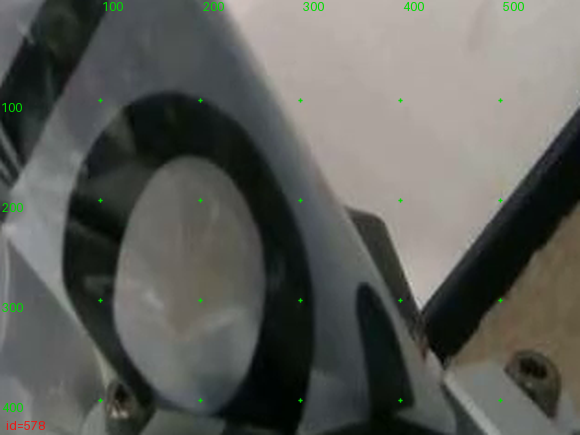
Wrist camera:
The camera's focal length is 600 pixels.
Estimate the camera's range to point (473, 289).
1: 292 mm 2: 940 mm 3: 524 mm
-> 3
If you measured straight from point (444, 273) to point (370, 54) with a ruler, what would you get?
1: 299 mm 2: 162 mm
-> 2
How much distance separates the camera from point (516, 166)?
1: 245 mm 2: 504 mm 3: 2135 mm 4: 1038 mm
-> 2
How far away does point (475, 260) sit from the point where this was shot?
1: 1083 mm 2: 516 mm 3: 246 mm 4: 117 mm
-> 2
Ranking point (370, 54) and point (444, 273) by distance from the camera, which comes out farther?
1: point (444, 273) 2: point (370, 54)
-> 1
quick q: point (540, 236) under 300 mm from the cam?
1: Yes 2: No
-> 2
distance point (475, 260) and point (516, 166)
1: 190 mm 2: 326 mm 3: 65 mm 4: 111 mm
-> 3
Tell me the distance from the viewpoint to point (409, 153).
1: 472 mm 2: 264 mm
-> 1
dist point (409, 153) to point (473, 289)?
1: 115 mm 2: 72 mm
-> 1
